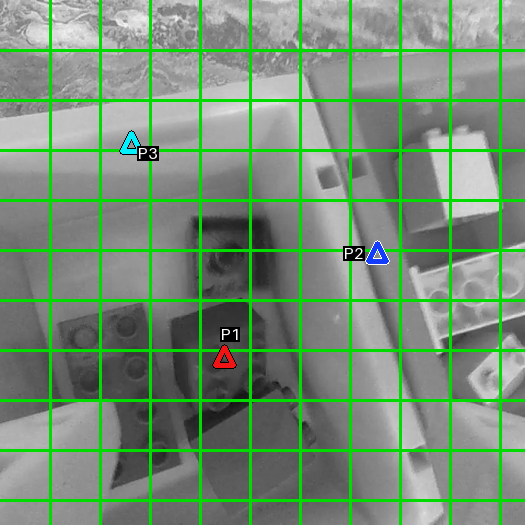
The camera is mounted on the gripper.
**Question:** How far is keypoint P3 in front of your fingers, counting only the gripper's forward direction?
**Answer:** Approximately 2.4in.

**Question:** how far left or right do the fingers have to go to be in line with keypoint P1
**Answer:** 0.7in to the left.

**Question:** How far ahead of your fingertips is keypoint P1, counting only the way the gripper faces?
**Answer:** Approximately 2.4in.

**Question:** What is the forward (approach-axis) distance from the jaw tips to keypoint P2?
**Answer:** Approximately 2.0in.

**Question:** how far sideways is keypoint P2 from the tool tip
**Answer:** 1.2in to the right.

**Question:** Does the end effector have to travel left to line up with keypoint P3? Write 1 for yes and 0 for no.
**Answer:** 1

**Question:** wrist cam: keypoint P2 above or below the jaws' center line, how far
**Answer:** 0.7in up.

